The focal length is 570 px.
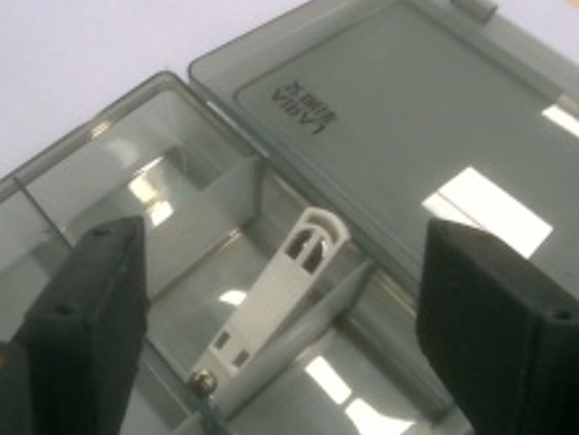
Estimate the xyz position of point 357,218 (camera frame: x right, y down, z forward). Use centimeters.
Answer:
(2.4, 0.1, 21.0)

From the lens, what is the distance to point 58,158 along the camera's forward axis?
18.3 centimetres

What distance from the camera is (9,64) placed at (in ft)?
0.807

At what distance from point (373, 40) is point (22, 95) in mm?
155

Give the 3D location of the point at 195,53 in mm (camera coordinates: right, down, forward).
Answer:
(-43, -74, 255)

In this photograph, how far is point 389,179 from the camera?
0.223m

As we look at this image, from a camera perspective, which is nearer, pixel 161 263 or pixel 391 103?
pixel 161 263

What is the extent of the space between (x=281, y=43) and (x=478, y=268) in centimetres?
17.6

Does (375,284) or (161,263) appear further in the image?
(375,284)

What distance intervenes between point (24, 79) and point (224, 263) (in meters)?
0.126

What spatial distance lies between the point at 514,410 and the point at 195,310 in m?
0.143

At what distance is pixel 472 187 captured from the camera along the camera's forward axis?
227 millimetres

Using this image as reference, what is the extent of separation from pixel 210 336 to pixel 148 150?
2.95 inches

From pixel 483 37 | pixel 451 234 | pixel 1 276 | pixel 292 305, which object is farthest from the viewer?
pixel 483 37

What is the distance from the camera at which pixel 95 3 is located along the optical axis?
26.5 centimetres

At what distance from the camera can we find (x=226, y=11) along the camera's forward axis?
266 millimetres

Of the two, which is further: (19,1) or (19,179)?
(19,1)

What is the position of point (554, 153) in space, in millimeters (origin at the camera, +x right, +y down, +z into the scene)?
(104, -25, 236)

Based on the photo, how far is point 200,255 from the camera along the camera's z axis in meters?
0.203

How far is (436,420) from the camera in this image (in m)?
0.190

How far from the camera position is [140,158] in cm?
21.6

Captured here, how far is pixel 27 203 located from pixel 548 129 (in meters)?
0.203

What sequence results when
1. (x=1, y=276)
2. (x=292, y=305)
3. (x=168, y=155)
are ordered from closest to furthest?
(x=292, y=305) < (x=1, y=276) < (x=168, y=155)
